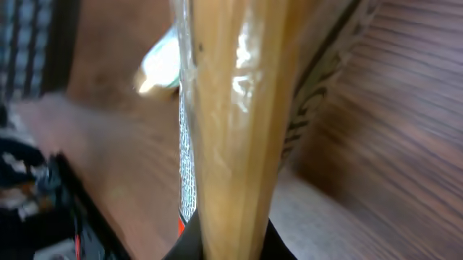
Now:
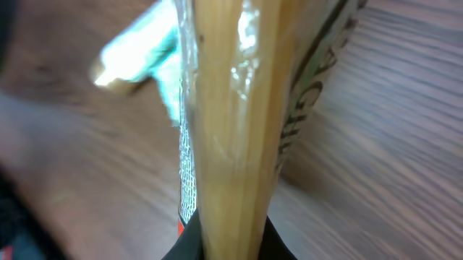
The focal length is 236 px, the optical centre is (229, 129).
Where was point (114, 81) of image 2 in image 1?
[153, 87]
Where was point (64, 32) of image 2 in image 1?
[114, 44]
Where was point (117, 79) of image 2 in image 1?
[156, 86]
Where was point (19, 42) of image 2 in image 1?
[82, 57]
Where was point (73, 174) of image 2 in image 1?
[125, 173]
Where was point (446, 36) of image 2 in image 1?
out of view
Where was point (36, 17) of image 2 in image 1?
[94, 33]
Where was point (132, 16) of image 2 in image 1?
[171, 24]
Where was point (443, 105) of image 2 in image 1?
out of view
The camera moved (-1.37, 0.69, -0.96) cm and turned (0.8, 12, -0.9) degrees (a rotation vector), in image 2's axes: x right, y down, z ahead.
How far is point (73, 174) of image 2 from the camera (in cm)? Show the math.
In image 1: (125, 173)
Lens distortion: small
Without the rotation = (125, 173) rotated by (-0.8, -12, 0.9) degrees = (58, 180)
Shift in x = 58 - 73 = -15 px
Pixels from centre = 58 - 229 = -171 px
Depth = (focal length * move right - pixels from centre * move ahead) / shift = (236 * (-1.37) - (-171) * (-0.96)) / (-15) = (-323.32 - 164.16) / (-15) = -487.48 / (-15) = 32.5 cm
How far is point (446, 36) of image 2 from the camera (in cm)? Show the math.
In image 1: out of view, so can't triangulate
Depth: about 17.9 cm
